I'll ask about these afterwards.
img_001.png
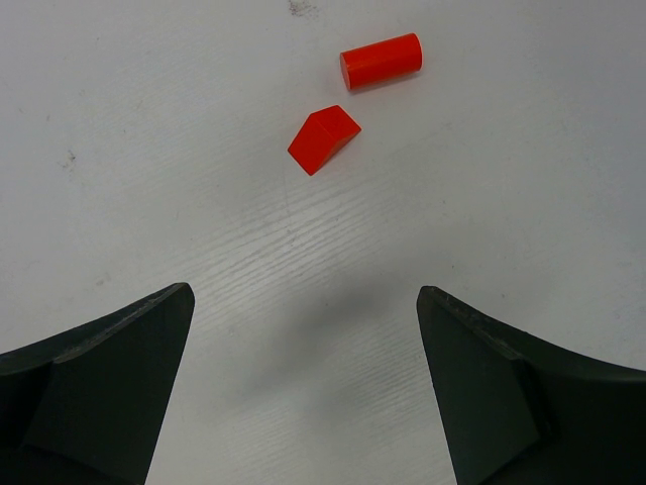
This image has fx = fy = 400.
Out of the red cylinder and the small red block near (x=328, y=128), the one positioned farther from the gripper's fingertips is the red cylinder.
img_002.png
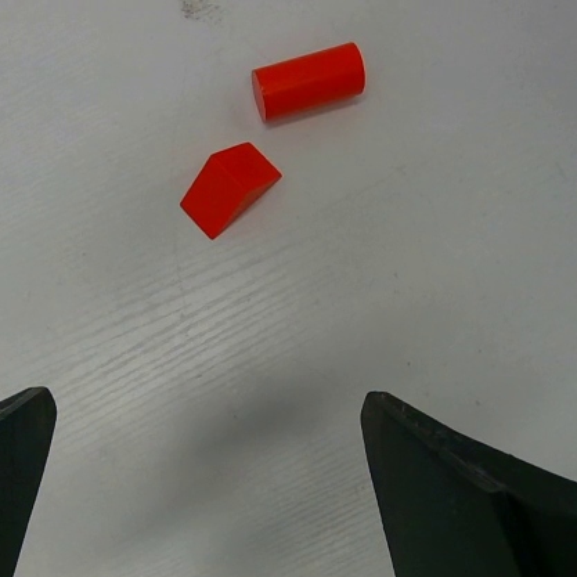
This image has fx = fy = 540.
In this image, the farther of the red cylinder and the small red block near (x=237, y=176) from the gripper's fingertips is the red cylinder.
